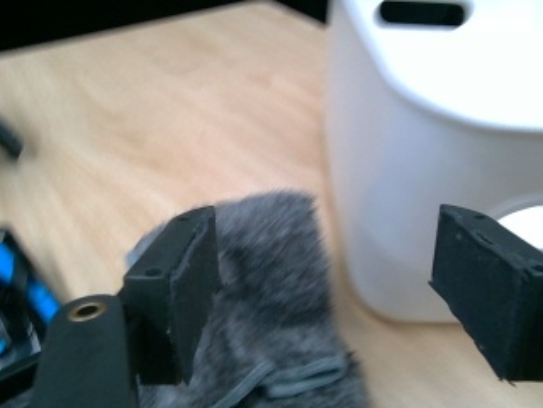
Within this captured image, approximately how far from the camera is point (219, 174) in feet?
1.05

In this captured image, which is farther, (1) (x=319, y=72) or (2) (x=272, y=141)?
(1) (x=319, y=72)

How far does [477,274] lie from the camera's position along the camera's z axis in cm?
7.8

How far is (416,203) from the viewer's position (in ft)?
0.49

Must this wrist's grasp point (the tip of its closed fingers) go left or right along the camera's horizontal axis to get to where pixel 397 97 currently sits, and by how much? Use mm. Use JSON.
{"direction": "right", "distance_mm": 28}

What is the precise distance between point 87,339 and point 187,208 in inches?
9.25

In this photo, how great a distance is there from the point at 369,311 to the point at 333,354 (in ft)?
0.14

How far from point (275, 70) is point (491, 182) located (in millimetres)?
372

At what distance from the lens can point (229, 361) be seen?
192 millimetres

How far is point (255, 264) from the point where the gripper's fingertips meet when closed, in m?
0.10

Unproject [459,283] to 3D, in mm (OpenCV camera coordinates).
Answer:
(45, 19, 85)

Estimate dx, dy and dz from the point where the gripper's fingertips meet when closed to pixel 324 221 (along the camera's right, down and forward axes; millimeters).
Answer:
(25, 7, 170)

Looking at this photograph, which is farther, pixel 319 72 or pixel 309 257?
pixel 319 72

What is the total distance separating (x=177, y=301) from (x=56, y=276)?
0.706 feet

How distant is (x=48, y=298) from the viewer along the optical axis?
20.9cm

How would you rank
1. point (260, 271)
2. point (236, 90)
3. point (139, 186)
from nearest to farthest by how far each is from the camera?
point (260, 271) → point (139, 186) → point (236, 90)

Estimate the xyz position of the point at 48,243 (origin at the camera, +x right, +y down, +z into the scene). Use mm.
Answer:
(-154, 28, 265)

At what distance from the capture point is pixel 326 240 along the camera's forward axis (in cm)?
26.9

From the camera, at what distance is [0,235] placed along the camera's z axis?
231 mm

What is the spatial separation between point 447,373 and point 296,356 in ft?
0.29

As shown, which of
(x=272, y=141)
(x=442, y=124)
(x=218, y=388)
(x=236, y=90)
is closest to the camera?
(x=442, y=124)

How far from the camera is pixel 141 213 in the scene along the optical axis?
0.29 metres

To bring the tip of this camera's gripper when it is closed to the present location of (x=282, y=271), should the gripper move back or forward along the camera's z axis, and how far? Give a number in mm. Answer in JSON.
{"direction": "forward", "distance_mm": 95}

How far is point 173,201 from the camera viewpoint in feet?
0.97

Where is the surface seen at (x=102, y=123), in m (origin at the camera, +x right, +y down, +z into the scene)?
(-0.165, -0.079, 0.371)

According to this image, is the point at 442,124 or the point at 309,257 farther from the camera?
the point at 309,257

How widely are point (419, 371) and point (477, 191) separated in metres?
0.12
